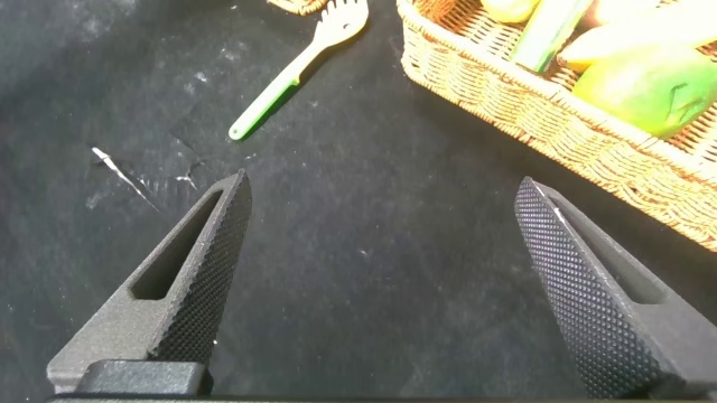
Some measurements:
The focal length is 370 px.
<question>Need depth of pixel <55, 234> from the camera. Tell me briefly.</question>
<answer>Its depth is about 328 mm.</answer>
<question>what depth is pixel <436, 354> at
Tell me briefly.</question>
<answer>It's about 246 mm away.</answer>
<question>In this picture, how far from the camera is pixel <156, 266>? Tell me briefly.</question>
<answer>About 84 mm from the camera.</answer>
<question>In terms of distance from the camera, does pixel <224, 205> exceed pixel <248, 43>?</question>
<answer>No.</answer>
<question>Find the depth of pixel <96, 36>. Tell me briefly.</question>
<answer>403 mm from the camera.</answer>
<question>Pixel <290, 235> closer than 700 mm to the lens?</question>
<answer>Yes.</answer>
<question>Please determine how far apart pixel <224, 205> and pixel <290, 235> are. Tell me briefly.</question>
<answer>Around 189 mm.</answer>
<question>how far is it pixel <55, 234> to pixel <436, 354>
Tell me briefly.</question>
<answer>Around 347 mm, point to point.</answer>
